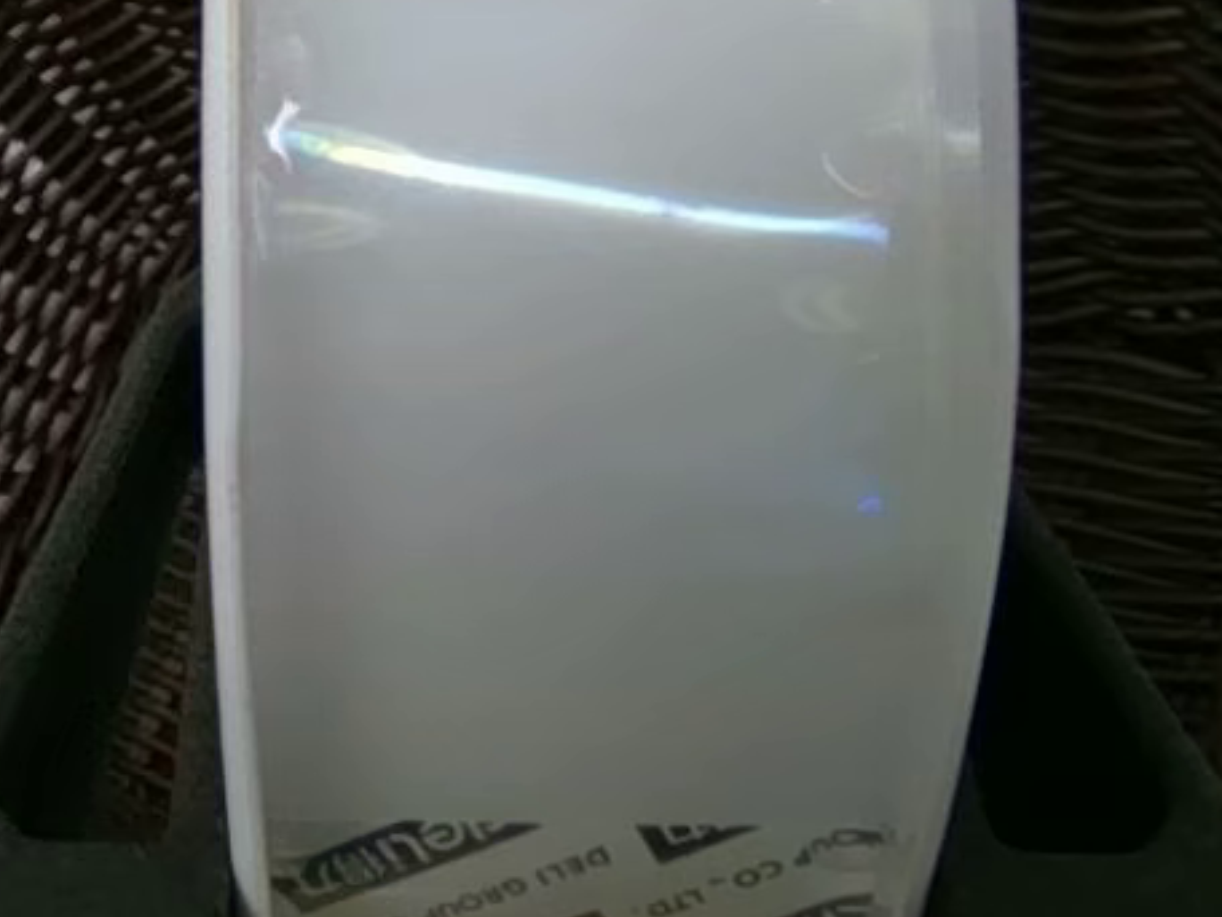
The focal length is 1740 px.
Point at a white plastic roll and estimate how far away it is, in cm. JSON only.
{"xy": [612, 189], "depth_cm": 6.7}
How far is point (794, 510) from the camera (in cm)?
6.8
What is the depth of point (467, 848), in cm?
7.5
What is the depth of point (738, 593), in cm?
6.9
